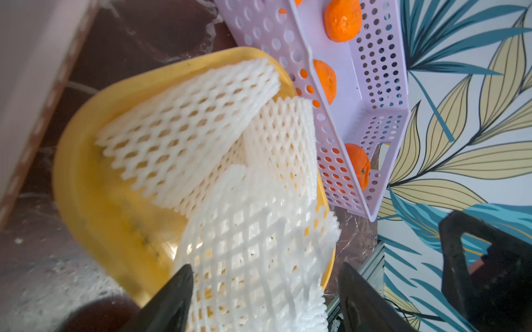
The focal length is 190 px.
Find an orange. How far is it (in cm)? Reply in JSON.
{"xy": [342, 16], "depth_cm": 26.9}
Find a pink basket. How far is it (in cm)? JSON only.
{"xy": [366, 118], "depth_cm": 40.5}
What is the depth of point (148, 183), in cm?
10.0
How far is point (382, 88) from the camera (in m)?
0.368
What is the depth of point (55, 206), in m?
0.117
